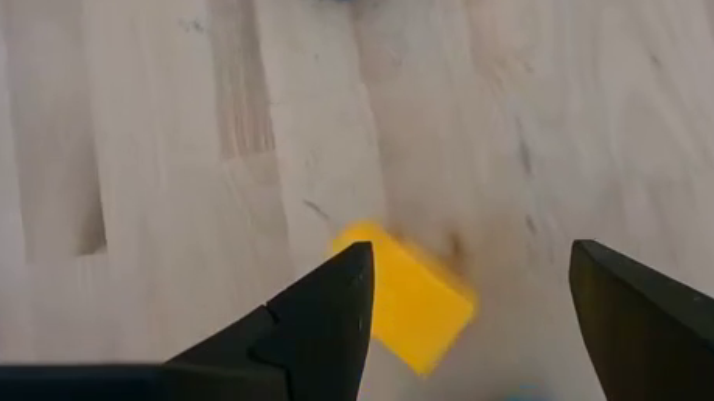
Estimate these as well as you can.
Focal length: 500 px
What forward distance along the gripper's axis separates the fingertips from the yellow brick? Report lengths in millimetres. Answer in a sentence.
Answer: Measured along the approach axis, the fingertips are short of the yellow brick by 53 mm.
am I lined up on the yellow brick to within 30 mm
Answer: no
